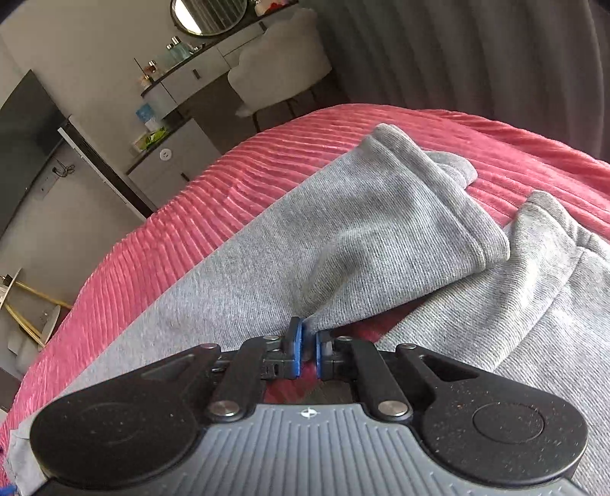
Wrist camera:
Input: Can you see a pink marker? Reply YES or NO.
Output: NO
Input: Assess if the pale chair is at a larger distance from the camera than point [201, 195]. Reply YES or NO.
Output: YES
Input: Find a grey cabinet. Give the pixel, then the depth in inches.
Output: [170, 160], 44 inches
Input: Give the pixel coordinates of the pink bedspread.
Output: [214, 201]
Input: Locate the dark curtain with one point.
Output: [475, 56]
